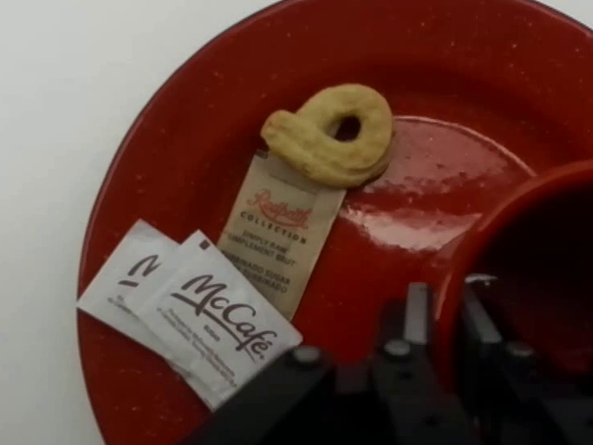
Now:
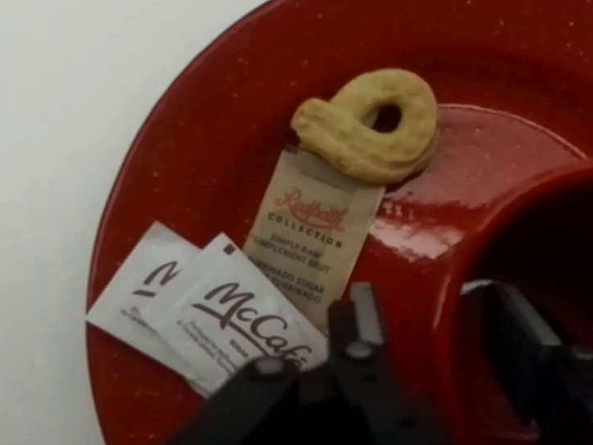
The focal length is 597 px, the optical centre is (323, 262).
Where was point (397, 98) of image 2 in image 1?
[356, 111]
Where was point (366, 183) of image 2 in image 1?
[328, 186]
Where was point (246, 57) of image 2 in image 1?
[221, 71]
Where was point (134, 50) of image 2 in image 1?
[121, 60]
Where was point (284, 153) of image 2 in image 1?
[255, 157]
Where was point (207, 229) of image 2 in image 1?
[185, 226]
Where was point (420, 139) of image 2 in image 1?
[377, 148]
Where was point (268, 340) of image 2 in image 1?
[238, 326]
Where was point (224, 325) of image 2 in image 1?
[198, 312]
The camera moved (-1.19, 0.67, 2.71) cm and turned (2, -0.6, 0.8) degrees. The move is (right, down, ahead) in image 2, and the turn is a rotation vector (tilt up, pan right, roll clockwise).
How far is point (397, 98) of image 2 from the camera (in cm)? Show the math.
Match in image 1: (356, 111)
Lens distortion: small
With the camera's turn undone = (356, 111) rotated by (-2, 0.6, -0.8) degrees = (360, 132)
Disparity in x = 360 - 397 = -37 px
Pixels from centre = 360 - 323 = 37 px
Depth = (focal length * move right - pixels from centre * move ahead) / disparity = (597 * (-1.19) - 37 * 2.71) / (-37) = (-710.43 - 100.27) / (-37) = -810.7 / (-37) = 21.9 cm
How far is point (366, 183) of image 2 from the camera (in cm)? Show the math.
Match in image 1: (328, 186)
Lens distortion: small
With the camera's turn undone = (328, 186) rotated by (-2, 0.6, -0.8) degrees = (333, 207)
Disparity in x = 333 - 366 = -33 px
Pixels from centre = 333 - 323 = 10 px
Depth = (focal length * move right - pixels from centre * move ahead) / disparity = (597 * (-1.19) - 10 * 2.71) / (-33) = (-710.43 - 27.1) / (-33) = -737.53 / (-33) = 22.3 cm
